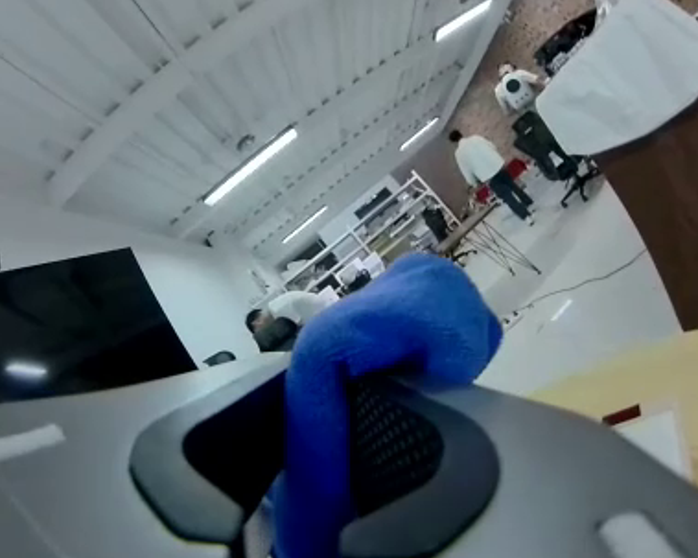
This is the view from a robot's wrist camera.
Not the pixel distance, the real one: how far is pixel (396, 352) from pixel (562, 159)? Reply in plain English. About 3.47 metres apart.
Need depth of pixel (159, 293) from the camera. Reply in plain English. 2.18 metres, roughly.
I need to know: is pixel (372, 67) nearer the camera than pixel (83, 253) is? No.
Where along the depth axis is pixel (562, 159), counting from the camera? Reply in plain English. Approximately 2.41 metres.
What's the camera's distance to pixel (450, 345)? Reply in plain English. Roughly 0.09 metres.
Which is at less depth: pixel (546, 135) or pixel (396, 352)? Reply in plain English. The closer one is pixel (396, 352).
